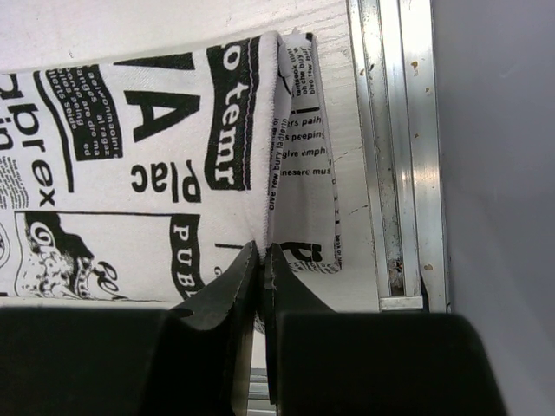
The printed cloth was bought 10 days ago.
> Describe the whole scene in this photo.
A dark gripper reaches in from the bottom of the view and is at the edge of a folded white cloth printed with black newspaper-style lettering. The cloth lies on a pale, scuffed surface. Metal rails run along the right, with a plain grey area beyond them.
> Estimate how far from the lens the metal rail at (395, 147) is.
20 cm
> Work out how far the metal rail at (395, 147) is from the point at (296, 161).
6 cm
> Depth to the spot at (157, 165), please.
19 cm
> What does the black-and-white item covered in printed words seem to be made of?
Cloth or fabric
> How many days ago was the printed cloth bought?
The printed cloth was bought 10 days ago.
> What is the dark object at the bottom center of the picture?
A robot gripper
